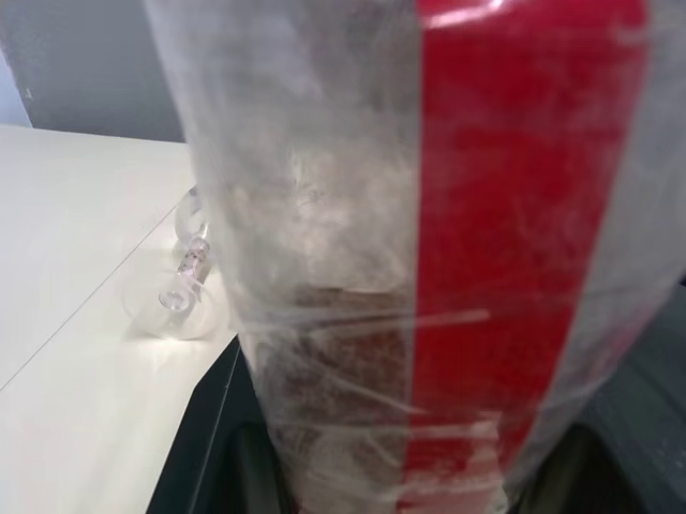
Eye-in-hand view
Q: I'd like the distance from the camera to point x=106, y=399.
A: Around 28.3 cm.
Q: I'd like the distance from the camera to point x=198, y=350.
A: Around 32.0 cm.
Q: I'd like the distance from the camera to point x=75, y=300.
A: Around 35.3 cm.
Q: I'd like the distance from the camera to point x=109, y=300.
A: Around 35.7 cm.
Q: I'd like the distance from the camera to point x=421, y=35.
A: Around 9.5 cm.
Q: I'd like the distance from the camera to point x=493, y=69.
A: Around 8.6 cm.
